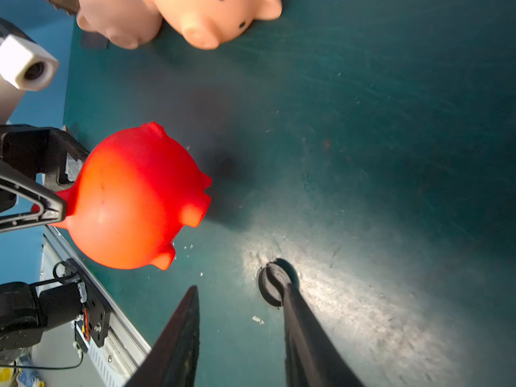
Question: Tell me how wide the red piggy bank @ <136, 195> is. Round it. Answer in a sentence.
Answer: Width-wise, the red piggy bank @ <136, 195> comes in at 9 cm.

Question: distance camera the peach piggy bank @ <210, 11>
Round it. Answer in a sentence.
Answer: Relative to the camera, the peach piggy bank @ <210, 11> sits at a depth of 19 cm.

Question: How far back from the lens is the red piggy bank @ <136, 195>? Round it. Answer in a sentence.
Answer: The camera is separated from the red piggy bank @ <136, 195> by 16 cm.

